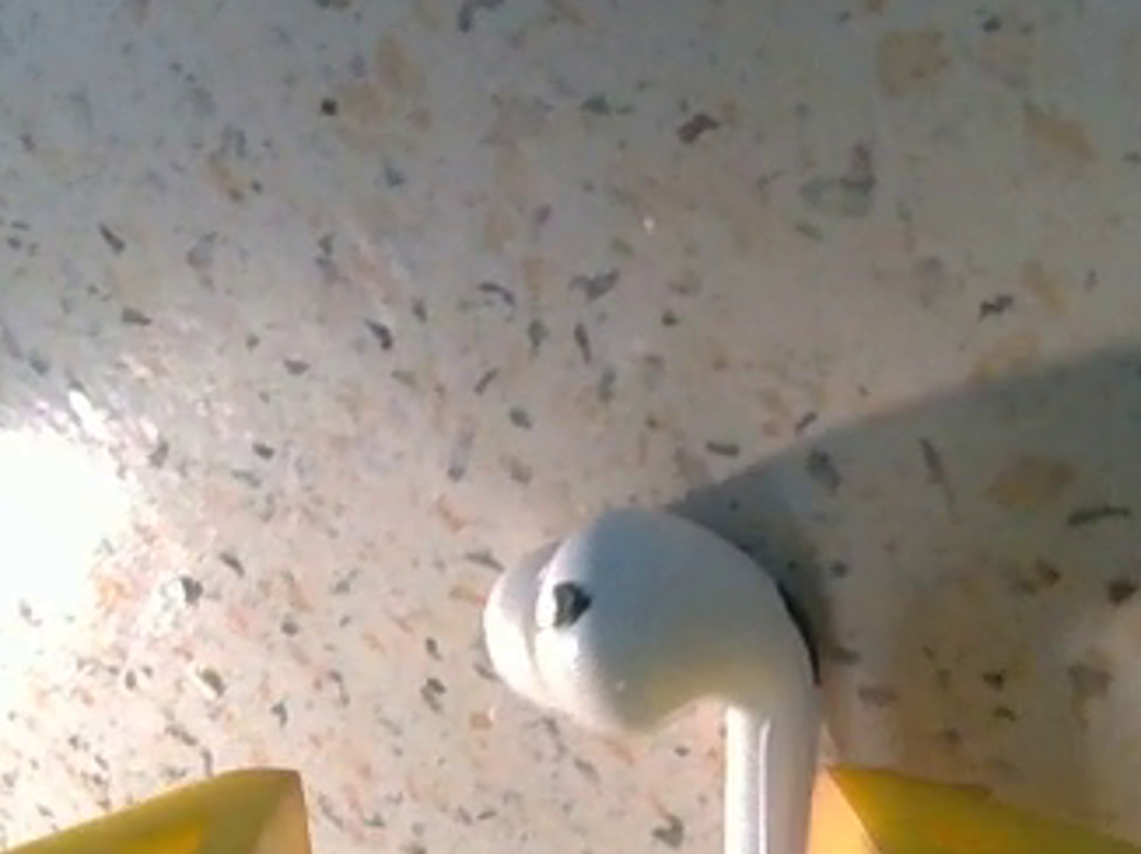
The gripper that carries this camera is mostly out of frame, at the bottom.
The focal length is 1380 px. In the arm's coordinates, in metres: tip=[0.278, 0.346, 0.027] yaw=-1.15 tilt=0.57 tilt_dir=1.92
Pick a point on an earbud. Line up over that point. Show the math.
Earbud: pixel (638, 621)
Going straight down, the gripper lands at: (676, 699)
Error right in the picture ~ 0.002 m
Error up in the picture ~ 0.013 m
Picture right, in the arm's axes = (cos(yaw), sin(yaw)) = (cos(-1.15), sin(-1.15)) = (0.408, -0.913)
Picture up, in the arm's axes = (-sin(yaw), cos(yaw)) = (0.913, 0.408)
Move = error right * picture right + error up * picture up = 0.002 * (0.408, -0.913) + 0.013 * (0.913, 0.408) = (0.013, 0.003) m
New position = tip + move = (0.278, 0.346) + (0.013, 0.003) = (0.291, 0.349) m
Distance to move = sqrt(0.013**2 + 0.003**2) = 0.013 m
Lined up to begin with (within 0.02 m)? 0.013 < 0.02, so yes
